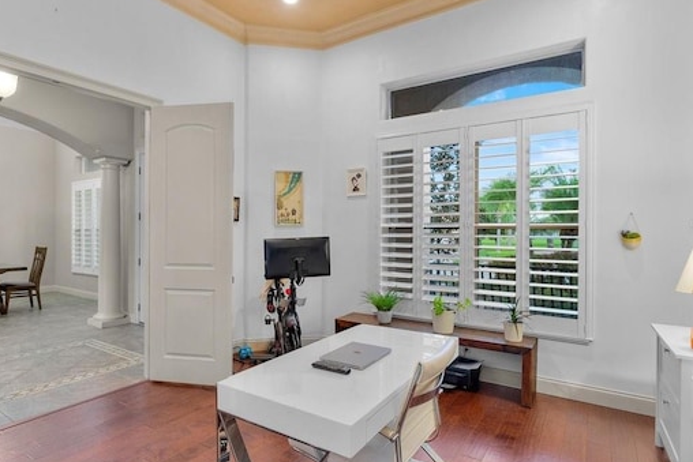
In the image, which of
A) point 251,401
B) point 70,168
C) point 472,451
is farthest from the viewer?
point 70,168

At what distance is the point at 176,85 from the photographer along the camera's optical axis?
3.68 meters

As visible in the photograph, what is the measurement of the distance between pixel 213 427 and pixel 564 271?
9.20 feet

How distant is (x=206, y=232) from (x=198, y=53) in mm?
1800

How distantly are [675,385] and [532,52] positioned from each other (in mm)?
2578

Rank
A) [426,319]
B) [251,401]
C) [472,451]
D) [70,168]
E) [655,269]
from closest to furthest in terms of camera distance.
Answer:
1. [251,401]
2. [472,451]
3. [655,269]
4. [426,319]
5. [70,168]

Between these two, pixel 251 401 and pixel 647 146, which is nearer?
pixel 251 401

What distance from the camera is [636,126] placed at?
3.07 metres

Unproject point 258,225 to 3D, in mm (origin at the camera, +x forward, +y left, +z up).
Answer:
(4379, 955, 60)

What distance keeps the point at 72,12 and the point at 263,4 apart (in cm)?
166

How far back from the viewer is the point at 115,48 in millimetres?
3150

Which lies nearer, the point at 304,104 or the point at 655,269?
the point at 655,269

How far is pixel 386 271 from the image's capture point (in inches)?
162

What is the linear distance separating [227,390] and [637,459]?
7.93ft

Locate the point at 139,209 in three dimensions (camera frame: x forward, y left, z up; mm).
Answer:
(5438, 2824, 299)

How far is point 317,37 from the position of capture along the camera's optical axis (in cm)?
444

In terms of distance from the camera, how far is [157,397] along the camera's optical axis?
3190 mm

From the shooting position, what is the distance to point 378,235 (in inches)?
163

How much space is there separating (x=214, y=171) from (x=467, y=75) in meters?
2.44

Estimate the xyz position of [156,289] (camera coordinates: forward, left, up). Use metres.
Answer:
(3.49, 1.66, -0.51)

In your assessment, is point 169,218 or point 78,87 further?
point 169,218

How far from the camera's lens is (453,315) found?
11.6ft

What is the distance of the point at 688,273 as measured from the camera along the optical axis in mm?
2342
